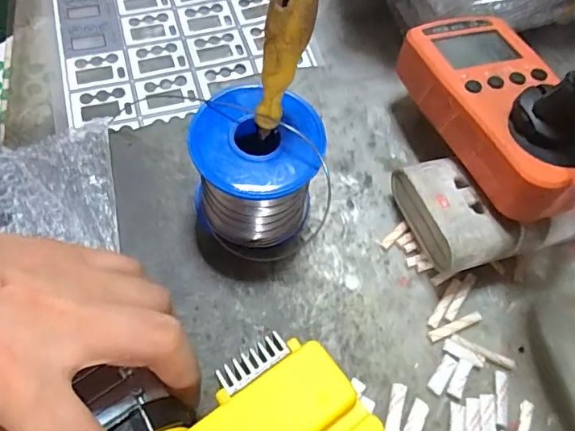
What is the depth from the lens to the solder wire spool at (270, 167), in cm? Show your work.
Edge pixels: (254, 85), (254, 260)
True size across the view ≈ 9.1 cm
Size in the image = 260 - 85 = 175 px
Focal length ≈ 500 px
Distance from the camera = focal length × true size / size in the image = 500 × 9.1 / 175 = 26.0 cm
